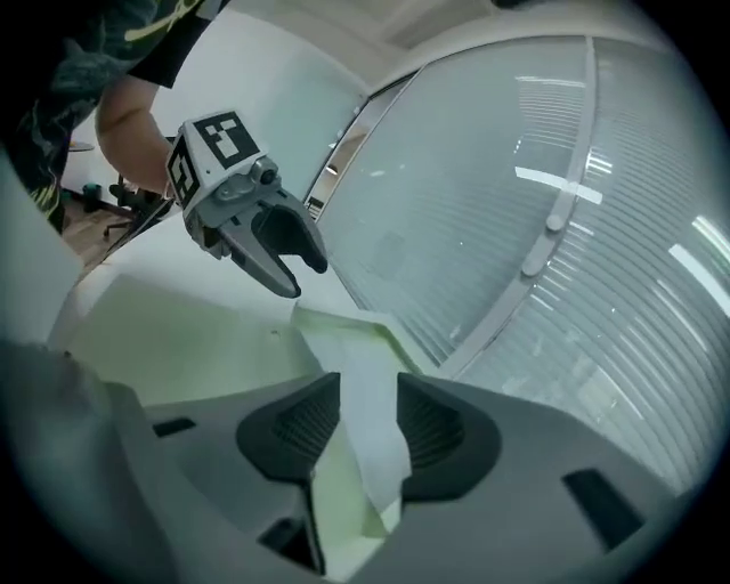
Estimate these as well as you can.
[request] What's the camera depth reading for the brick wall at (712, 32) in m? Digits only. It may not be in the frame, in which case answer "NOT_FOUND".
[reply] NOT_FOUND
[request] Where along the depth axis is the spot at pixel (371, 419), counting from the camera in m? Digits only.
[reply] 0.206
